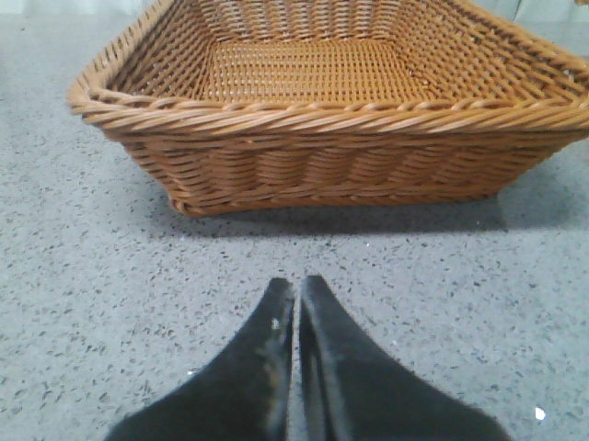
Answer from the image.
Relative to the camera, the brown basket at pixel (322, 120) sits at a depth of one hundred seventy-four millimetres.
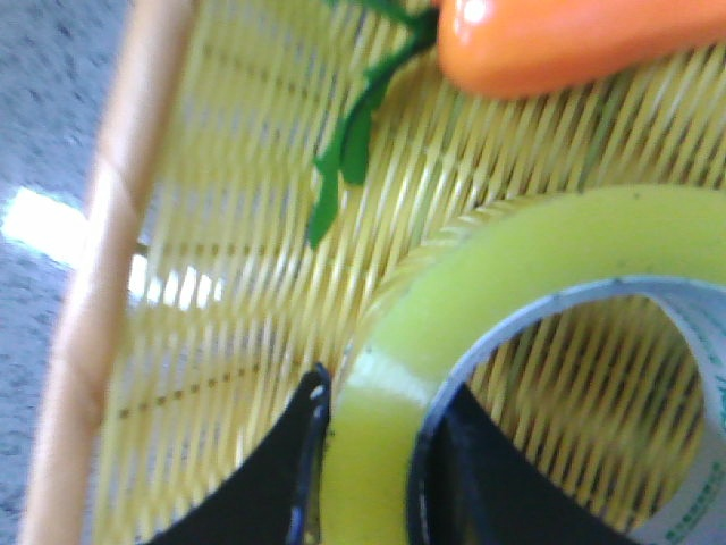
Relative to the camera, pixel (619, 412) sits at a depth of one hundred eighty-five millimetres.
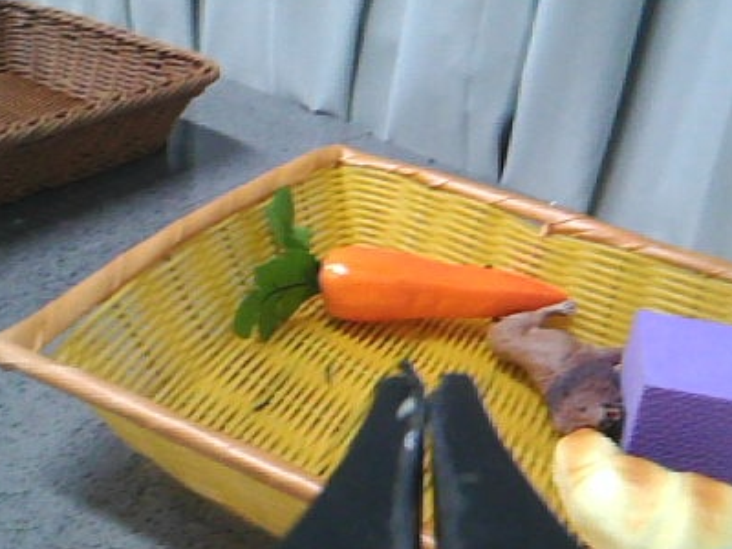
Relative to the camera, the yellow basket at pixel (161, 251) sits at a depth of four hundred thirty-two millimetres.
